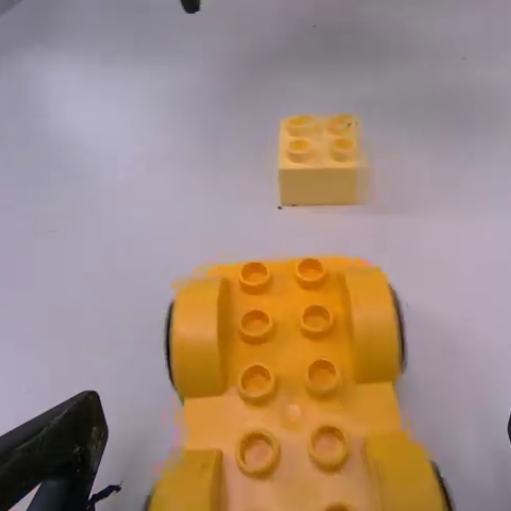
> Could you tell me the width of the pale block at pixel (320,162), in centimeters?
Close to 3.3cm.
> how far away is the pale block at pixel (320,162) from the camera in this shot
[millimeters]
Estimated at 157mm.
